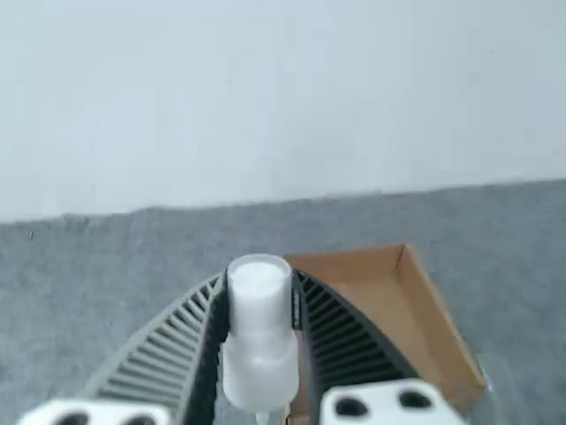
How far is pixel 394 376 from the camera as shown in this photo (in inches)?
3.24

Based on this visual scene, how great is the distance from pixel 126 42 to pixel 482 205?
0.477 meters

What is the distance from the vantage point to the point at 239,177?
519mm

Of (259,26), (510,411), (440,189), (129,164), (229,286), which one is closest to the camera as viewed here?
(229,286)

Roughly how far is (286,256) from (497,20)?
13.25 inches

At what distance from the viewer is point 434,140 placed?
51.8 cm

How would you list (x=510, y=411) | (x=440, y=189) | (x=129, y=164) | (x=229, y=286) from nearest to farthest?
(x=229, y=286) < (x=510, y=411) < (x=129, y=164) < (x=440, y=189)

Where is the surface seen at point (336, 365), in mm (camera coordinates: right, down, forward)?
(12, 32, 86)

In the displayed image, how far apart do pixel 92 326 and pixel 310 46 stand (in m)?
0.363

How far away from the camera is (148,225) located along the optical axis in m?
0.507

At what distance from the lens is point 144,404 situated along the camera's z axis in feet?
0.240

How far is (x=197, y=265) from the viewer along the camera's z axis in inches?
18.04

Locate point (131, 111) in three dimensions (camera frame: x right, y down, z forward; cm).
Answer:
(-16.8, -11.6, 44.5)

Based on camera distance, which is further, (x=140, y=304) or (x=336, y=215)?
(x=336, y=215)

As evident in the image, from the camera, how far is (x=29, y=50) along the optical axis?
0.394 metres

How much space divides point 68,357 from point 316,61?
1.265ft

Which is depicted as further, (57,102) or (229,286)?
(57,102)

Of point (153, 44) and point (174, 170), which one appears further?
point (174, 170)

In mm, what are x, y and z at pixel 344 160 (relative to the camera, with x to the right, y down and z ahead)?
(82, -72, 522)

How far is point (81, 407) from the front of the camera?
7.0 cm

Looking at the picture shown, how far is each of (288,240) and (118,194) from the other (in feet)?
0.745

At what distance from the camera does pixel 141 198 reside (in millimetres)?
522

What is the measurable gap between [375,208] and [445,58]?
197 millimetres
